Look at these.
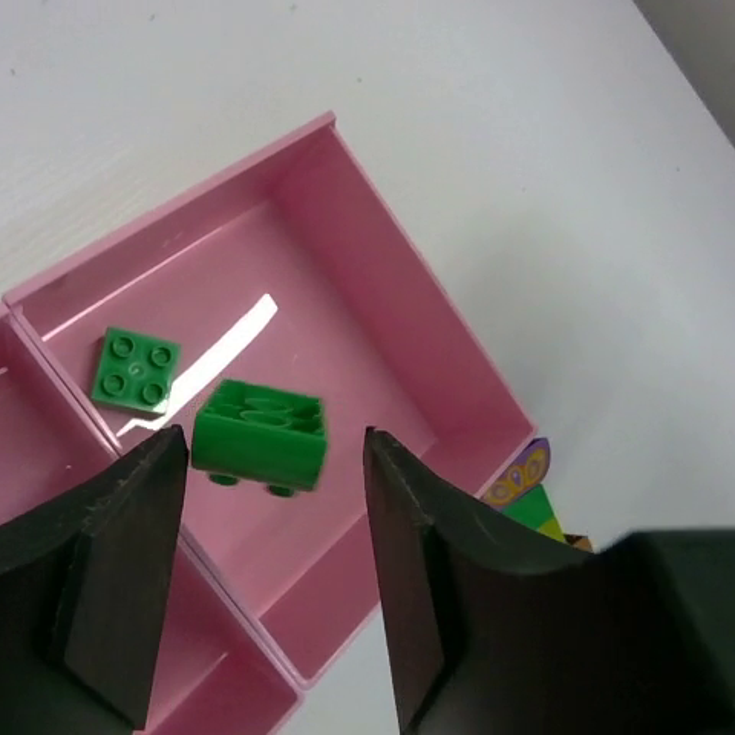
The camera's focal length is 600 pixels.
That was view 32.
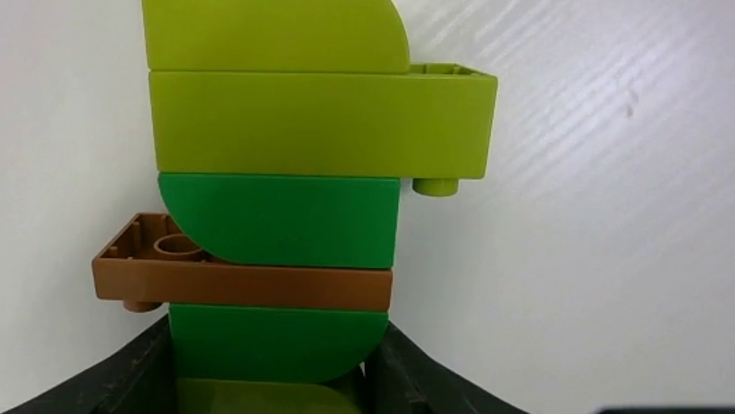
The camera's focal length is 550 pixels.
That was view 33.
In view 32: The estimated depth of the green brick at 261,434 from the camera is one hundred forty-two millimetres.
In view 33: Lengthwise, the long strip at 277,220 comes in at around forty-five millimetres.
